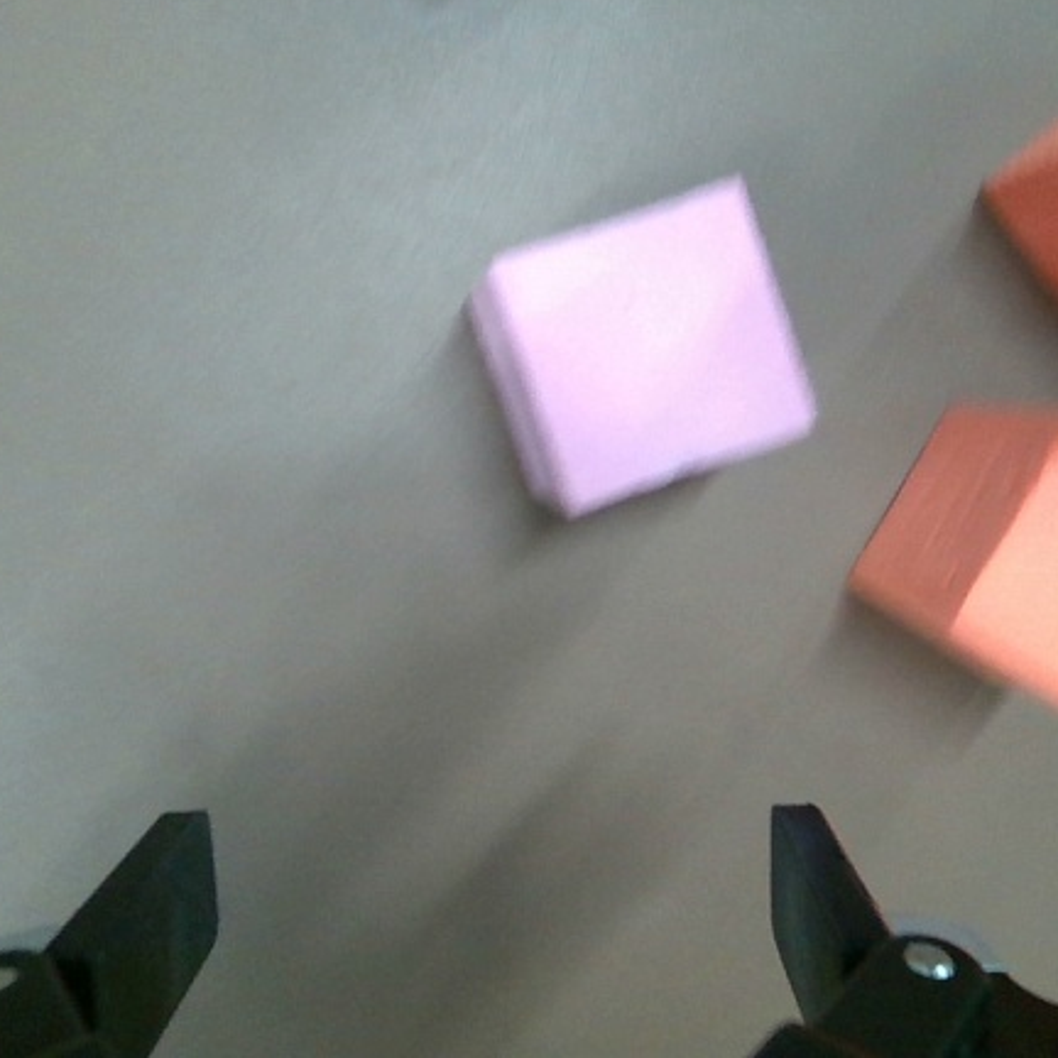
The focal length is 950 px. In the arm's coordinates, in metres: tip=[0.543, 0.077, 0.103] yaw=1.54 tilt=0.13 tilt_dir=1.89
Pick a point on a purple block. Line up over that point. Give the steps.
Purple block: at (635, 334)
Spot straight below the gripper: (467, 655)
Error right in the image ≈ 0.037 m
Error up in the image ≈ 0.087 m
Image right, in the arm's axes = (cos(yaw), sin(yaw)) = (cos(1.54), sin(1.54)) = (0.031, 1.000)
Image up, in the arm's axes = (-sin(yaw), cos(yaw)) = (-1.000, 0.031)
Move = error right * image right + error up * image up = 0.037 * (0.031, 1.000) + 0.087 * (-1.000, 0.031) = (-0.086, 0.040) m
Goal = tip + move = (0.543, 0.077) + (-0.086, 0.040) = (0.457, 0.117) m
Distance to move = sqrt((-0.086)^2 + 0.040^2) = 0.095 m
Lined up before moving (within 0.02 m)? 0.095 >= 0.02, so no
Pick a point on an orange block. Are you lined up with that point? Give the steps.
Orange block: at (1037, 544)
Spot straight below the gripper: (467, 655)
Error right in the image ≈ 0.142 m
Error up in the image ≈ 0.034 m
Image right, in the arm's axes = (cos(yaw), sin(yaw)) = (cos(1.54), sin(1.54)) = (0.031, 1.000)
Image up, in the arm's axes = (-sin(yaw), cos(yaw)) = (-1.000, 0.031)
Move = error right * image right + error up * image up = 0.142 * (0.031, 1.000) + 0.034 * (-1.000, 0.031) = (-0.030, 0.143) m
Goal = tip + move = (0.543, 0.077) + (-0.030, 0.143) = (0.513, 0.220) m
Distance to move = sqrt((-0.030)^2 + 0.143^2) = 0.146 m
Lined up (within 0.02 m)? 0.146 >= 0.02, so no
